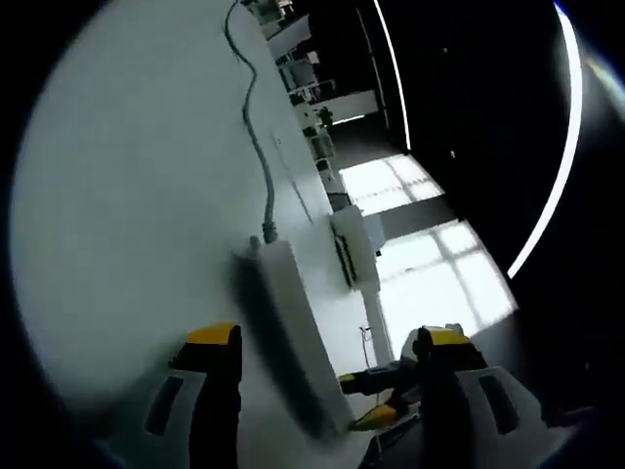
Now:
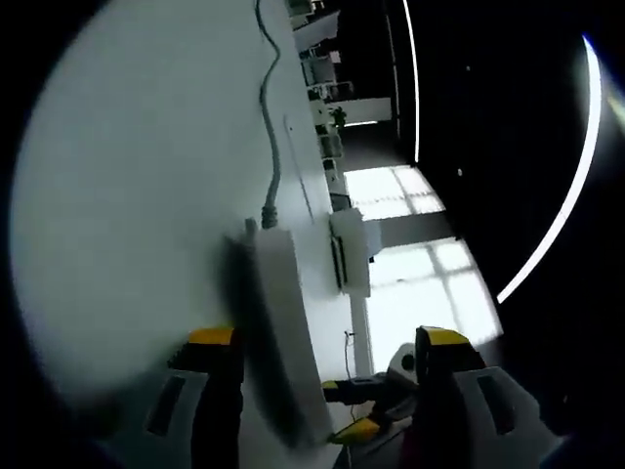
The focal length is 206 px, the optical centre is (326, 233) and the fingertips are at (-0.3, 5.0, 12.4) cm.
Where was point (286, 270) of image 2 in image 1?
[290, 278]
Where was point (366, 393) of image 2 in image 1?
[382, 381]
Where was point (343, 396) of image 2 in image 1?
[361, 386]
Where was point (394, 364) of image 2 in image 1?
[405, 352]
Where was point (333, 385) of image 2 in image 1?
[350, 377]
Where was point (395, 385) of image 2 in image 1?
[408, 370]
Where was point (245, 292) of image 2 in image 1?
[257, 300]
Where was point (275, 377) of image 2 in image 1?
[294, 375]
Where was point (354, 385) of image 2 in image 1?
[370, 375]
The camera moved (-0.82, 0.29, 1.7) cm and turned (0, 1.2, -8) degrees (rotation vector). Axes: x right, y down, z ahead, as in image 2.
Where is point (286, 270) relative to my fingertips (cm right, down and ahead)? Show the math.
Same point in image 1: (290, 278)
Lens distortion: small
Without the rotation = (290, 278) rotated by (0, -1.2, 8) degrees = (280, 272)
Shift in x = 280 - 286 = -6 px, too small to triangulate
Depth ≈ 12.4 cm
Right of the camera = (x - centre x) · depth / focal length = (286 - 326) · 12.4 / 206 = -2.4 cm
Down from the camera = (y - centre y) · depth / focal length = (270 - 233) · 12.4 / 206 = 2.2 cm
From the fingertips = (right, down, depth) - fingertips = (-2.4, 2.2, 12.4) - (-0.3, 5.0, 12.4) = (-2.1, -2.8, 0.0) cm
Would the fingertips close on that exact spot? no
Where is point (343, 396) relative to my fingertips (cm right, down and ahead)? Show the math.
Same point in image 1: (361, 386)
Lens distortion: too large to triangulate
Depth ≈ 20.2 cm
Right of the camera ≈ 2.1 cm
Down from the camera ≈ 20.7 cm
From the fingertips = (right, down, depth) - fingertips = (2.1, 20.7, 20.2) - (-0.3, 5.0, 12.4) = (2.4, 15.7, 7.8) cm
Would the fingertips close on that exact spot? no
